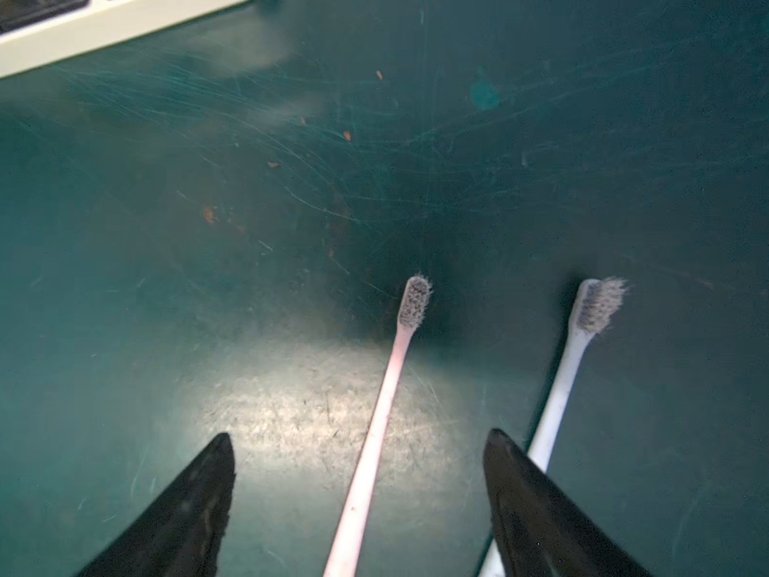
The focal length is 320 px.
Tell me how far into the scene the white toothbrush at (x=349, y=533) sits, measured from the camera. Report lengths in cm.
Maybe 16 cm.
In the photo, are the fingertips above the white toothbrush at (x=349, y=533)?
Yes.
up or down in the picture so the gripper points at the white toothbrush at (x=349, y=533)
Shift down, then it points at the white toothbrush at (x=349, y=533).
